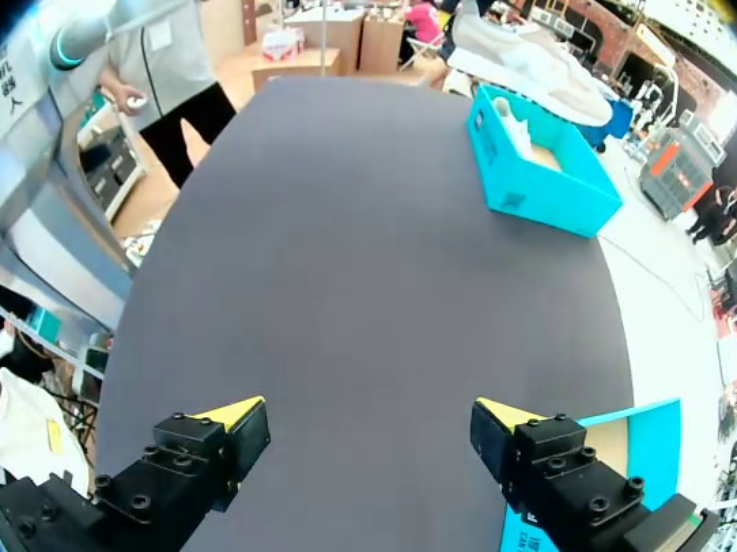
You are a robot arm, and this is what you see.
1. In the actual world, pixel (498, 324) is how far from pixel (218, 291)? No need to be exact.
44 cm
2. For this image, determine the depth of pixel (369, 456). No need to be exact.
30 cm
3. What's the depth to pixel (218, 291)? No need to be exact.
40 cm
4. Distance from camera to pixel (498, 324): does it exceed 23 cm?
yep
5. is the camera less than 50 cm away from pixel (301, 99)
nope
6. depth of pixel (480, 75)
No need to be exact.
30 cm
